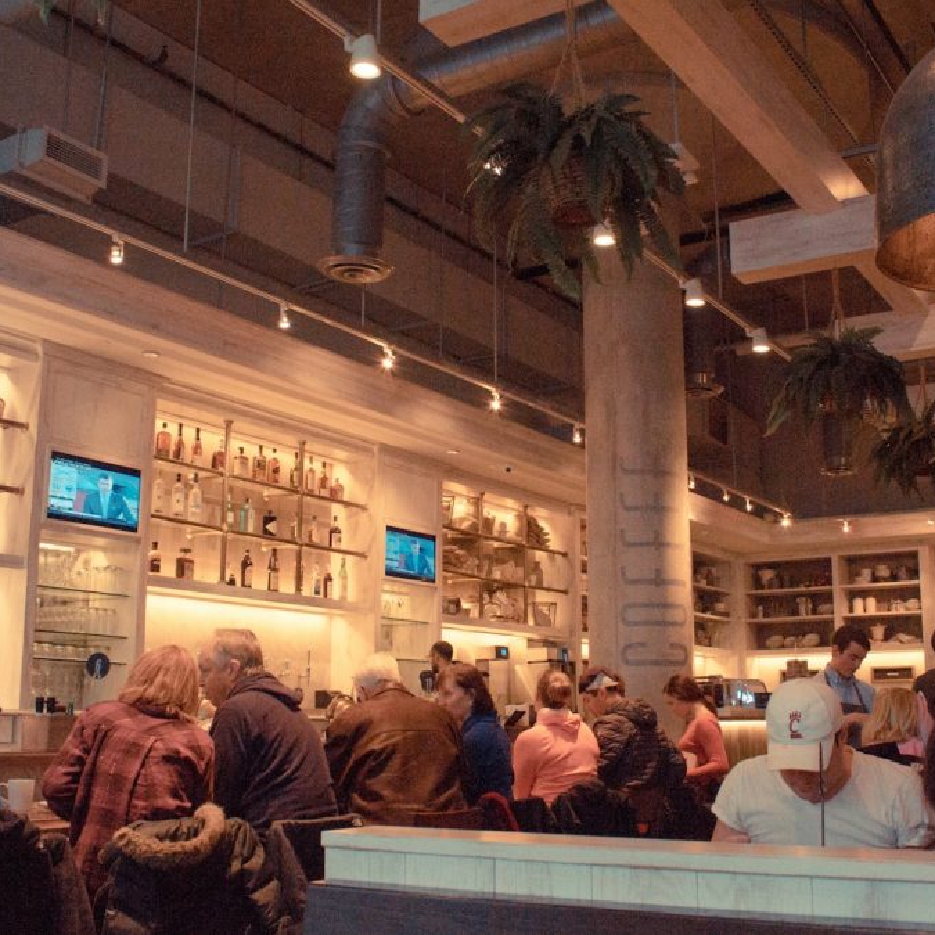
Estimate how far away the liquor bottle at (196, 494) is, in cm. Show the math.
Opposite edges: (195, 473), (195, 521)
Real size ≈ 31.8 cm
Apparent size = 521 − 473 = 48 px
Focal length ≈ 1260 px
Distance from the camera = focal length × real size ÷ apparent size = 1260 × 31.8 ÷ 48 = 834.8 cm
